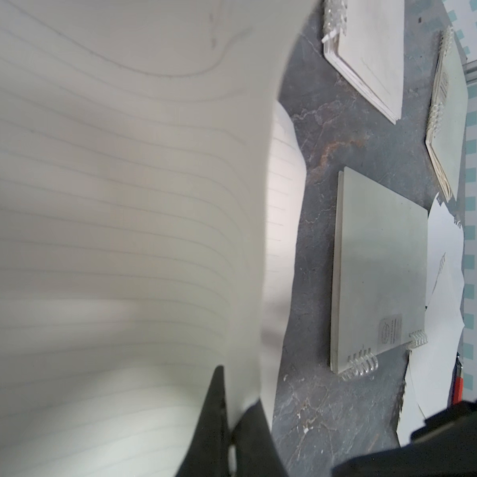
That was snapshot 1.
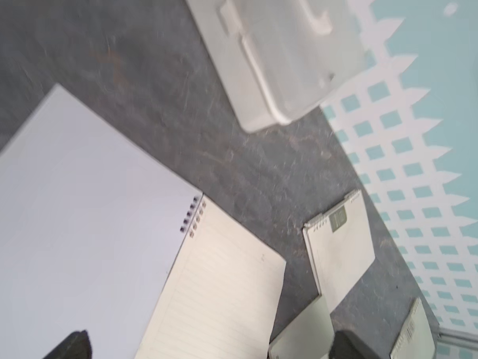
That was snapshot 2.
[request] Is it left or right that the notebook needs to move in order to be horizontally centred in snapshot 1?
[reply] left
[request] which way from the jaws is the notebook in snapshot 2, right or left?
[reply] left
